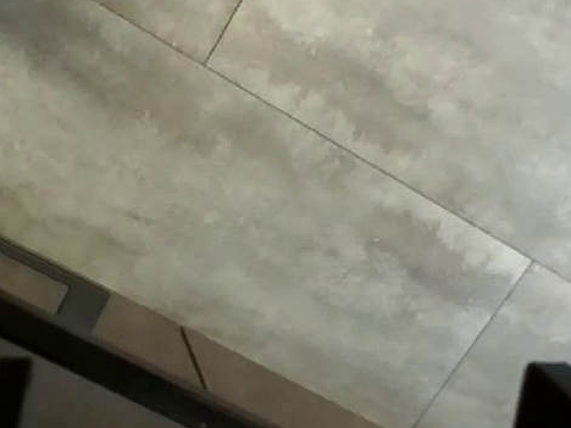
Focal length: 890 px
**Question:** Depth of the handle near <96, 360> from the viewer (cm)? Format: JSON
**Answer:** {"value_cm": 23.5}

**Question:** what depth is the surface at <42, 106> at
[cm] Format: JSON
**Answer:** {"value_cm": 98.8}

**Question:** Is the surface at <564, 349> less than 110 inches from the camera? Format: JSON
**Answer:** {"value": true}

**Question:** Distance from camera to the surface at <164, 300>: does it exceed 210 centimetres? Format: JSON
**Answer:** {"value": false}

